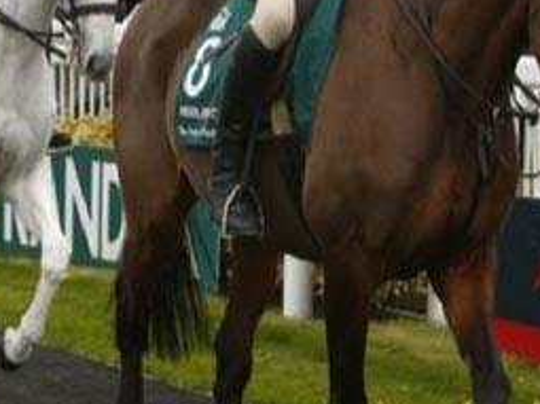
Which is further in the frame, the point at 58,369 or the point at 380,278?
the point at 58,369

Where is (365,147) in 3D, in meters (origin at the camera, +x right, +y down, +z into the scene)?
(0.28, -0.16, 8.86)

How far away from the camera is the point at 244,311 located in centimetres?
983

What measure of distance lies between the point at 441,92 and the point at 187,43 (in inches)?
64.4

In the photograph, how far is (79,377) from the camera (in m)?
13.2

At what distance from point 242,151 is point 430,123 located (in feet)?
2.94

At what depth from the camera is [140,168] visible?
1037 centimetres

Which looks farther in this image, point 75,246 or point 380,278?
point 75,246

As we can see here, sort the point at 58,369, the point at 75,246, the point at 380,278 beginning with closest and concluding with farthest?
the point at 380,278 < the point at 58,369 < the point at 75,246

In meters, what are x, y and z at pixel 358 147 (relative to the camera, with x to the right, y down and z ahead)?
(0.26, -0.16, 8.87)

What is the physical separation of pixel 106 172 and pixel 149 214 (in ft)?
17.7

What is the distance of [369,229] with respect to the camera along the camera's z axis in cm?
883

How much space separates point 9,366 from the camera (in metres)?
12.6

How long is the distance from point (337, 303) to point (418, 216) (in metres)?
0.35

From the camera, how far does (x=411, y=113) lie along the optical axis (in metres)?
8.80

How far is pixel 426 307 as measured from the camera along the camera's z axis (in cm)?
1422

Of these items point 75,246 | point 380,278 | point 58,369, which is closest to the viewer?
point 380,278

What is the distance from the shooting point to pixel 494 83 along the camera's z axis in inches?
346

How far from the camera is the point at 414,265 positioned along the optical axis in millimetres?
8925

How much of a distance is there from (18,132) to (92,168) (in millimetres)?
3246

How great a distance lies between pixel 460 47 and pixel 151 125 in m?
1.81

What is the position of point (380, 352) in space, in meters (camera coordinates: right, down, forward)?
(0.48, 0.66, 13.43)
